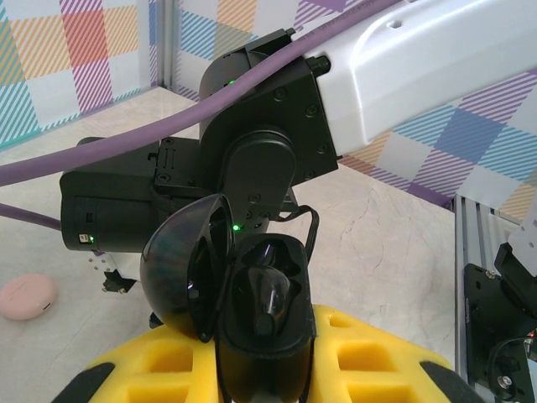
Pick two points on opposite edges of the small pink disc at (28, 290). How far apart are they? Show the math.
Actual size ≈ 4.8 cm
Edges: (28, 274), (28, 319)
Size in pixels = 319 - 274 = 45 px
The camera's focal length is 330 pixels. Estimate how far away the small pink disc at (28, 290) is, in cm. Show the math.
Distance from the camera = focal length * actual size / size in pixels = 330 * 4.8 / 45 = 35.2 cm
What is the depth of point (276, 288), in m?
0.07
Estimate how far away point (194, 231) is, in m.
0.07
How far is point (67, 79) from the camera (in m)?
0.60
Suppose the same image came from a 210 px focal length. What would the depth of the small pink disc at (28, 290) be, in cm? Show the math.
Distance from the camera = focal length * actual size / size in pixels = 210 * 4.8 / 45 = 22.4 cm
